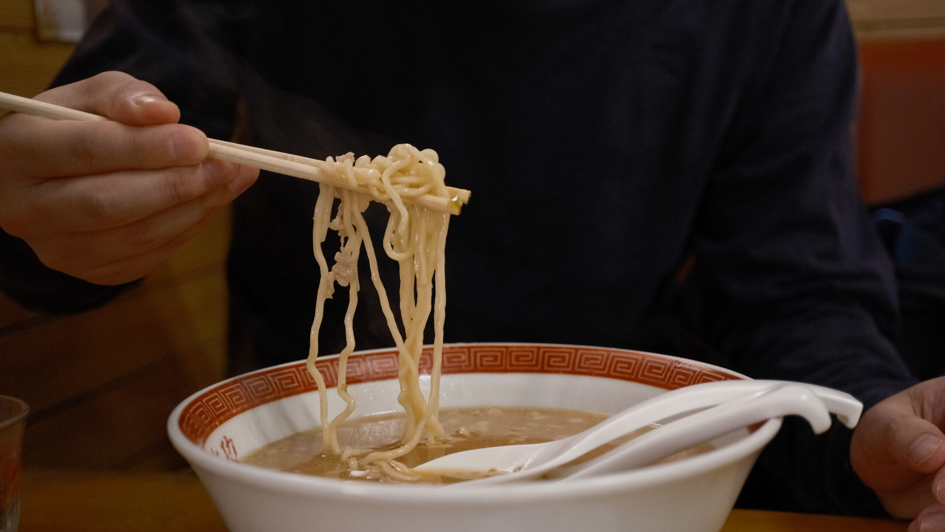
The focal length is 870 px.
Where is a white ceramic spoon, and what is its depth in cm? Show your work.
Pixel: (623, 426)
Edges: (415, 468), (849, 396)
Span in the image = sqrt((849 - 415)**2 + (468 - 396)**2) = 440 px
True span ~ 15.0 cm
Distance from the camera = focal length * true span / span in the image = 870 * 15.0 / 440 = 29.7 cm
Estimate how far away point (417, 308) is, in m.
0.399
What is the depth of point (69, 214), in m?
0.360
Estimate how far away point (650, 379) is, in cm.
38.2
